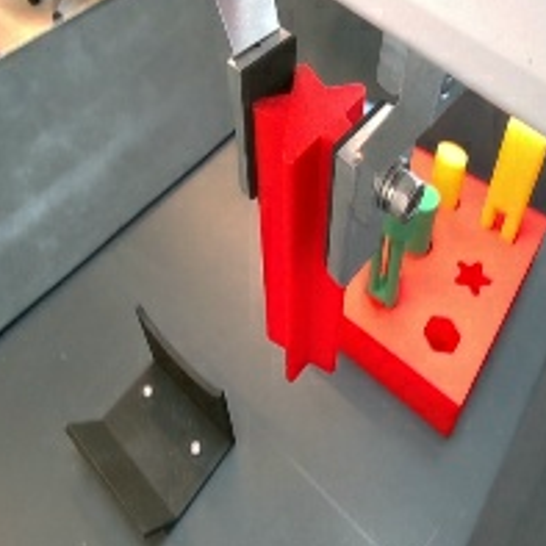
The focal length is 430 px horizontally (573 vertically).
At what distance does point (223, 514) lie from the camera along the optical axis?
0.391m

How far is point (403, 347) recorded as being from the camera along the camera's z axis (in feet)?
1.338

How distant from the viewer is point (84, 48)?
595 mm

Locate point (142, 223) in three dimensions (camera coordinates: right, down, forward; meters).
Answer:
(-0.178, -0.051, 0.600)

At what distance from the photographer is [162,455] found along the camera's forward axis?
0.417 meters

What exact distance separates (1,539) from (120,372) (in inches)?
6.08

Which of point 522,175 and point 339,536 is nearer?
point 339,536

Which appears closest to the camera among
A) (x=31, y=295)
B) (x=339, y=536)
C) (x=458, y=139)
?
(x=339, y=536)

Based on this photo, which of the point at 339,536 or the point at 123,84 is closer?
the point at 339,536

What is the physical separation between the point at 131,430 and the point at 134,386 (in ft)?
0.127

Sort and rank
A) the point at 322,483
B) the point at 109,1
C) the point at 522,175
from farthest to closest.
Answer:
the point at 109,1 > the point at 522,175 > the point at 322,483

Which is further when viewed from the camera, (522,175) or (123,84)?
(123,84)

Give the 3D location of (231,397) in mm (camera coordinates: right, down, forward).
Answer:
(-43, 98, 452)

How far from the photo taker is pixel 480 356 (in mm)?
397

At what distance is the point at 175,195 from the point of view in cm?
62.4

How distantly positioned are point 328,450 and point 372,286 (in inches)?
5.09

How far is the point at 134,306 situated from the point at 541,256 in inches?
19.61

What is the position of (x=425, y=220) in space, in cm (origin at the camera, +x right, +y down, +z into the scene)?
(15.5, -4.0, 43.7)

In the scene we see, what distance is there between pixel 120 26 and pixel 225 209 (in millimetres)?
246

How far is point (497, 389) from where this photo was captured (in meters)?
0.432

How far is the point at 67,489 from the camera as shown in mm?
414

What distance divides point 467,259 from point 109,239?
17.59 inches

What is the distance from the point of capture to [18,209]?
1.761 ft
